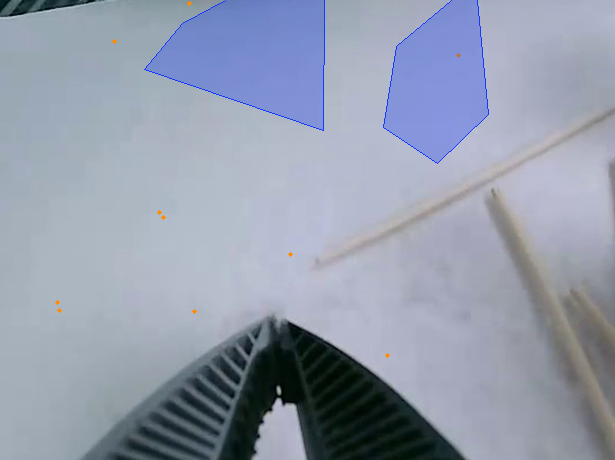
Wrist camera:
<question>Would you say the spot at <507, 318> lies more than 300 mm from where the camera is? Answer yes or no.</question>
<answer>no</answer>
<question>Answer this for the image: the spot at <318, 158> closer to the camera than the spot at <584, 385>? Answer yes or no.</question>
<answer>no</answer>
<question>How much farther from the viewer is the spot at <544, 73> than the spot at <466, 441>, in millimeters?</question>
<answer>99</answer>
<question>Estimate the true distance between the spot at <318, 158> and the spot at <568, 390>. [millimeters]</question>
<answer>159</answer>
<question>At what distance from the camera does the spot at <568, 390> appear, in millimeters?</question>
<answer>182</answer>
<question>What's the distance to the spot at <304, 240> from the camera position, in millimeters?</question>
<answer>246</answer>
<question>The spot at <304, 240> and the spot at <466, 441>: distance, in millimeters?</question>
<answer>111</answer>
